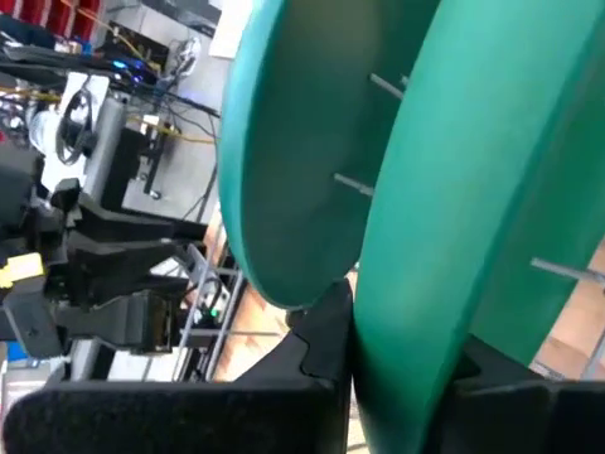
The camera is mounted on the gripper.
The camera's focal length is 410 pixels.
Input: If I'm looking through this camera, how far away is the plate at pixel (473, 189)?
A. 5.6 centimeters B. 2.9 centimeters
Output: A
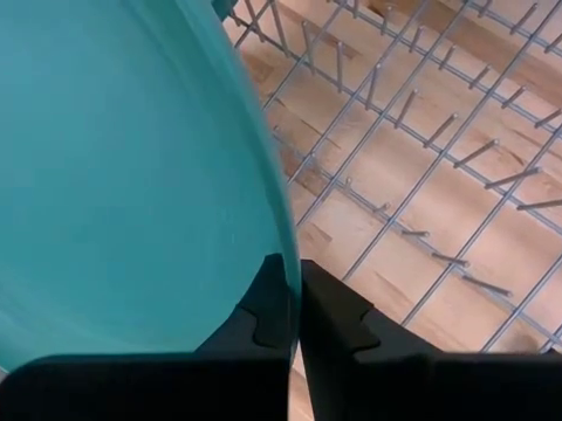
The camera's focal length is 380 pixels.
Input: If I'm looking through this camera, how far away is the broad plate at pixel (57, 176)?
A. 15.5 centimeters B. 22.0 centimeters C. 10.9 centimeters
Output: A
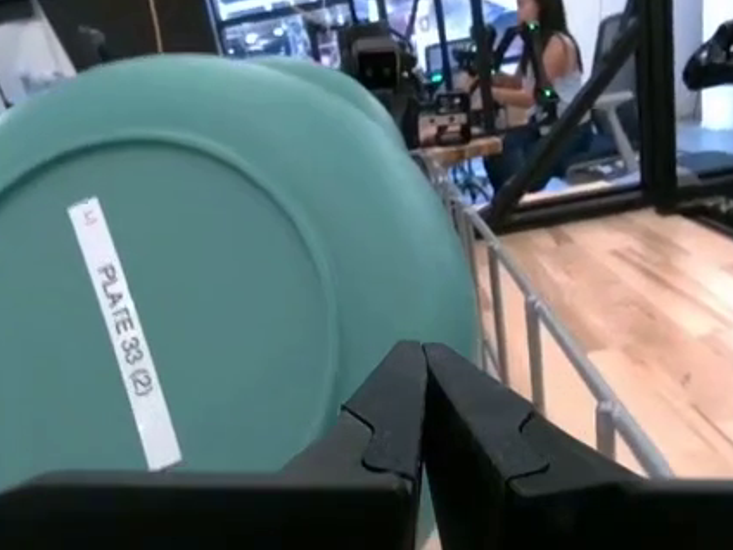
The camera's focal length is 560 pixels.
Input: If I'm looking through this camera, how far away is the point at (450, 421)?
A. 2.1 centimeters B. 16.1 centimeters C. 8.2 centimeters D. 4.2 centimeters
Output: C
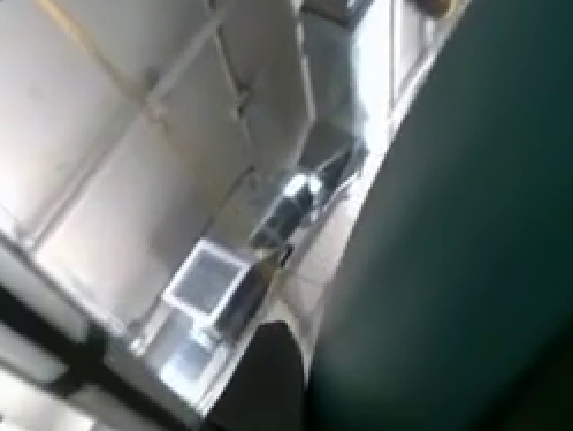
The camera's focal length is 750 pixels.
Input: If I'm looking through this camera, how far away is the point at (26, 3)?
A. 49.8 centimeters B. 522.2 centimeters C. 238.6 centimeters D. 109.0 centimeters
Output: C
